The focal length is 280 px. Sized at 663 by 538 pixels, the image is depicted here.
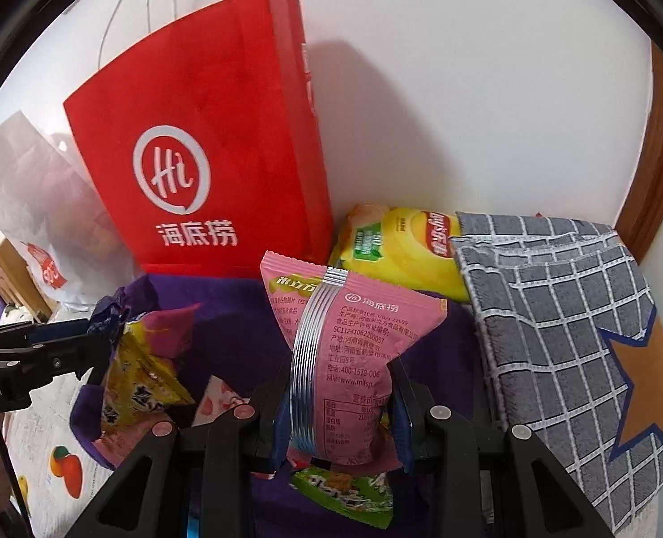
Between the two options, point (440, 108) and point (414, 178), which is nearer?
point (440, 108)

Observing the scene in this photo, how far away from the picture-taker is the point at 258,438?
65 mm

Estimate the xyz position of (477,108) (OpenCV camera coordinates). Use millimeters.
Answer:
(149, -172, 222)

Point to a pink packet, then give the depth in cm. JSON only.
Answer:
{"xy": [359, 335], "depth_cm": 8.9}

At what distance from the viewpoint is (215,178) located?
0.188 m

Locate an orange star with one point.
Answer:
[652, 392]

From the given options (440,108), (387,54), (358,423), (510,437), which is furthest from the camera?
(440,108)

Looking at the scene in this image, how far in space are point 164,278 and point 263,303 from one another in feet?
0.423

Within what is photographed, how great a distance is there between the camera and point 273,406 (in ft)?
0.254

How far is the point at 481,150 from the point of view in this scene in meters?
0.253

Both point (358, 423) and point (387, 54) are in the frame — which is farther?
point (387, 54)

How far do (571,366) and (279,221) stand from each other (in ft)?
0.898

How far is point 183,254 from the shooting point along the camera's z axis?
0.832 feet

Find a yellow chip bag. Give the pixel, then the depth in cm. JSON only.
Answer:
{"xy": [408, 253], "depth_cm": 25.1}

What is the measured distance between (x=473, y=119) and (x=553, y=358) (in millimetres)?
244

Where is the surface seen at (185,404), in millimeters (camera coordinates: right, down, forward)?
(-111, 98, 168)

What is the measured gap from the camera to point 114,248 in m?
0.269

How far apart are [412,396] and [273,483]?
146mm

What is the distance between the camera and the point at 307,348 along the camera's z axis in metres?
0.090

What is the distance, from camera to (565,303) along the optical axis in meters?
0.194

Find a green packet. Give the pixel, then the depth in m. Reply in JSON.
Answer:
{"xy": [346, 491], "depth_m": 0.119}
